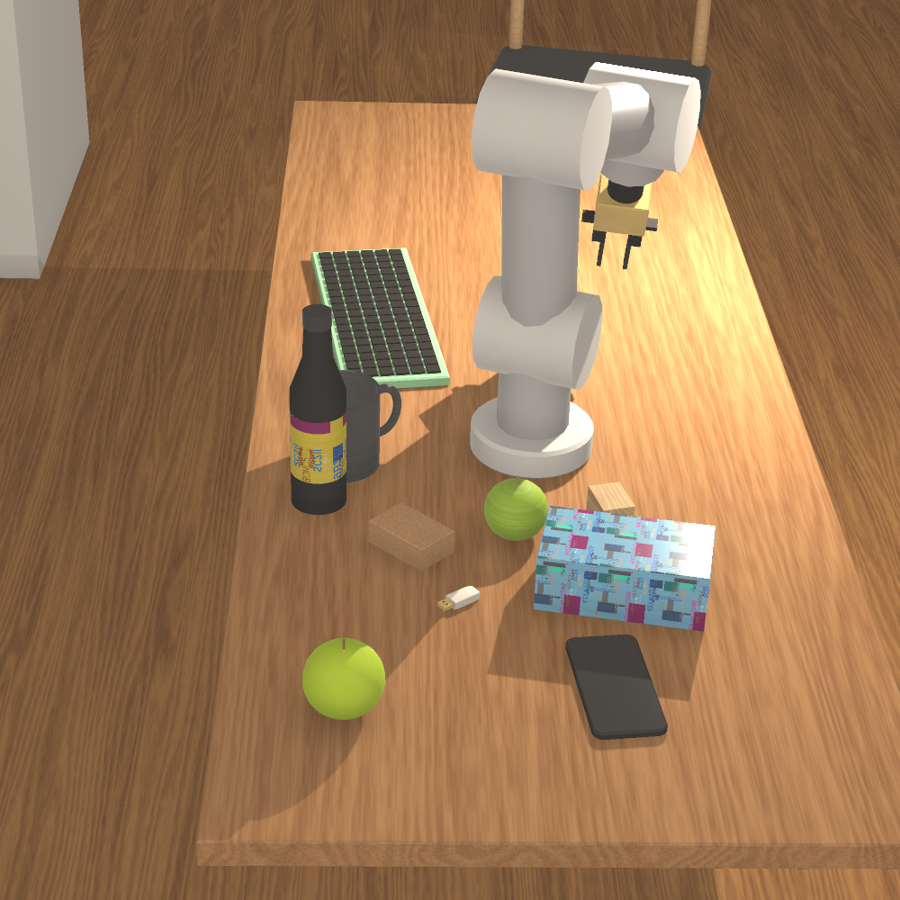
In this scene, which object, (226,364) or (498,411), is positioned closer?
(498,411)

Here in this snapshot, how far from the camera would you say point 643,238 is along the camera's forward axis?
8.582 feet

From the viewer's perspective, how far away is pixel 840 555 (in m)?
1.96

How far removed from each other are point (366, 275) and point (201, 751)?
0.74 meters

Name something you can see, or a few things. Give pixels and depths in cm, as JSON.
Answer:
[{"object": "keyboard", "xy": [379, 317], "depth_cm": 236.0}]

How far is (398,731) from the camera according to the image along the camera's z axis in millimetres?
1704

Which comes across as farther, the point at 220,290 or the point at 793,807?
the point at 220,290

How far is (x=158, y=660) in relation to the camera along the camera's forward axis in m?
2.85

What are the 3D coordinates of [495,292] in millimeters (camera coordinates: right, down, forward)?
(49, -171, 2024)

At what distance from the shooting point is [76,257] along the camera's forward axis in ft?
13.18

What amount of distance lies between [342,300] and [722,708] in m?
0.87

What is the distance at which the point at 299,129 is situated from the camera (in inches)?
114.88

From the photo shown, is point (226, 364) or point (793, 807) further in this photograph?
point (226, 364)

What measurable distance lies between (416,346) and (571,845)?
2.803 ft

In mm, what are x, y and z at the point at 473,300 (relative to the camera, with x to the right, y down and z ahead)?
(31, -196, 2439)

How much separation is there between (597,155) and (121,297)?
2136mm

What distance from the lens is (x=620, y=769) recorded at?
1669 mm

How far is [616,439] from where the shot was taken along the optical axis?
215.1 cm
